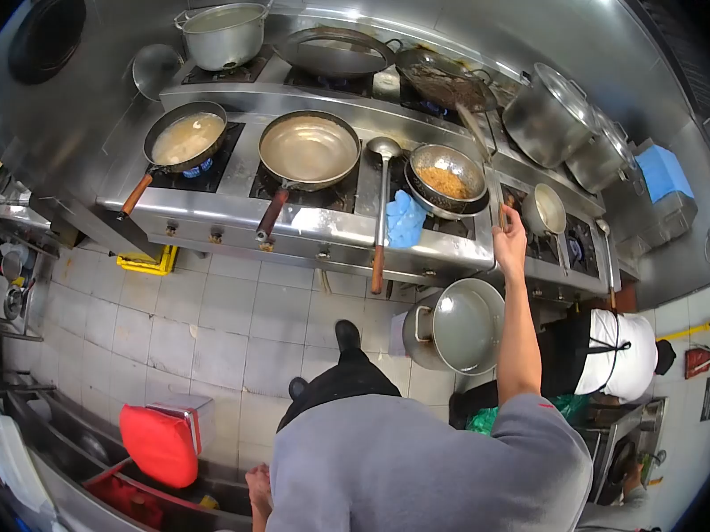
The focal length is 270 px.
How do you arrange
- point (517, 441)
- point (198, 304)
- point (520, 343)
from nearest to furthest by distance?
point (517, 441)
point (520, 343)
point (198, 304)

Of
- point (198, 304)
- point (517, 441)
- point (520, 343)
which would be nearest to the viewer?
point (517, 441)

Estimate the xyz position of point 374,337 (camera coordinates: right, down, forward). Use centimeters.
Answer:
(10.4, 38.3, 142.6)

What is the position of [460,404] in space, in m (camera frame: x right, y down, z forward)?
(0.597, 0.775, 1.307)

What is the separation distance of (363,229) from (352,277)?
0.73 metres

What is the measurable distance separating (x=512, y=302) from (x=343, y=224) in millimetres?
482

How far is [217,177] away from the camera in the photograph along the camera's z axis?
2.311 ft

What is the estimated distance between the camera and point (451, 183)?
0.78 m

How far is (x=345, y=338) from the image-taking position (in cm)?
136.8

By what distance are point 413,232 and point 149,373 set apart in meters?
1.44

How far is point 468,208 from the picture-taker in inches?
29.58

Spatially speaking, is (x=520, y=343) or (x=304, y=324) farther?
(x=304, y=324)

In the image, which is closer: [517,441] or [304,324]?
[517,441]

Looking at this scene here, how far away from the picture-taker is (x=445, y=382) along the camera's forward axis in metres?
1.42

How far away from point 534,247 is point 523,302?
58.8cm

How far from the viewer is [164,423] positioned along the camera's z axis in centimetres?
68.9

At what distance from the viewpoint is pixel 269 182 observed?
724 millimetres

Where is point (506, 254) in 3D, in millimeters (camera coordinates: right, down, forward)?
(286, -23, 459)

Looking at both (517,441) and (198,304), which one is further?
(198,304)

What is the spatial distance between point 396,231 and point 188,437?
42.23 inches

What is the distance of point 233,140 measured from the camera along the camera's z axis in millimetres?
751

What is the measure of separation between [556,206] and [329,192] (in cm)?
85.8

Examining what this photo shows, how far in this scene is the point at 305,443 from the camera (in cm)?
35.0
